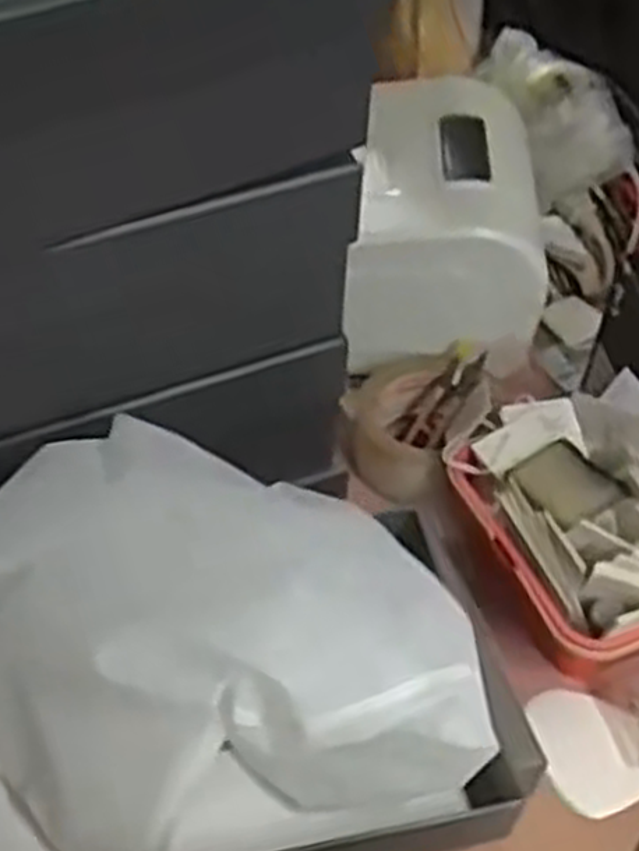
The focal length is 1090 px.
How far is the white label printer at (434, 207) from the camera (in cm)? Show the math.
Opposite edges: (441, 77), (441, 355)
Real size ~ 18.8 cm
Size in pixels = 355 - 77 = 278 px
Distance = focal length * real size / size in pixels = 1090 * 18.8 / 278 = 73.7 cm
